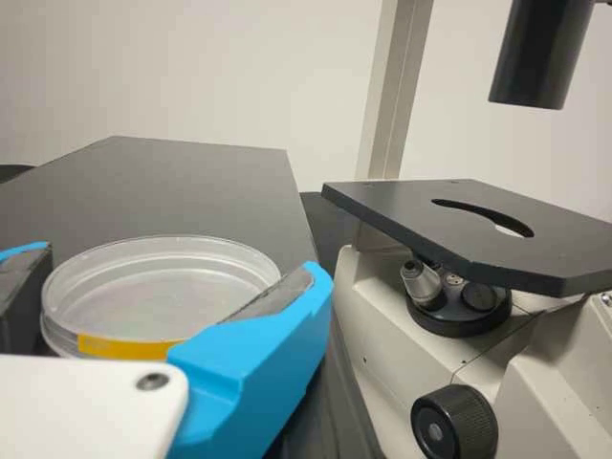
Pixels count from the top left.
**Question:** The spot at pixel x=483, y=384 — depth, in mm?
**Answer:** The spot at pixel x=483, y=384 sits about 262 millimetres away.

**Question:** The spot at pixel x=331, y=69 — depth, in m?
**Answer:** 0.925 metres.

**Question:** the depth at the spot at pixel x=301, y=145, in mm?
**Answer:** Estimated at 988 millimetres.

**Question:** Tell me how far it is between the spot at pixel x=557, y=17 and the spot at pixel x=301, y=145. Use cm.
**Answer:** They're about 76.3 centimetres apart.

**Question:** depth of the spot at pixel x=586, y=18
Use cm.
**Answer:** That's 24.8 centimetres.

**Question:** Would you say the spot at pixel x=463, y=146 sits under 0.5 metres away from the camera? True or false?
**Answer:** false

